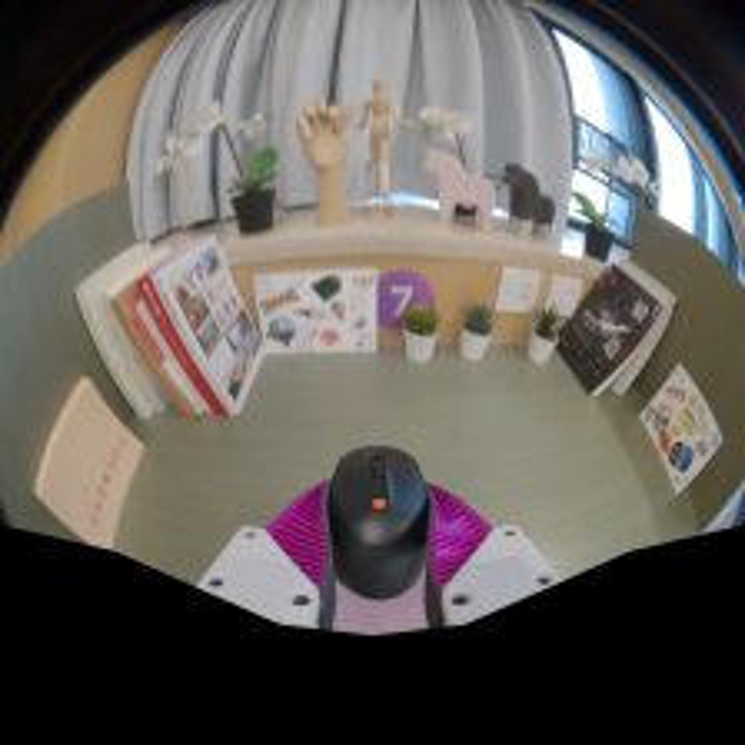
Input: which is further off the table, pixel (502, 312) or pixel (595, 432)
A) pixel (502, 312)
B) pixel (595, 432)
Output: A
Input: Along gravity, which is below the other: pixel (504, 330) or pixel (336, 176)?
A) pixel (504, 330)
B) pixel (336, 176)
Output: A
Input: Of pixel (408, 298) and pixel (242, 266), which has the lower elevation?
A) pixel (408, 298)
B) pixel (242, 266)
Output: A
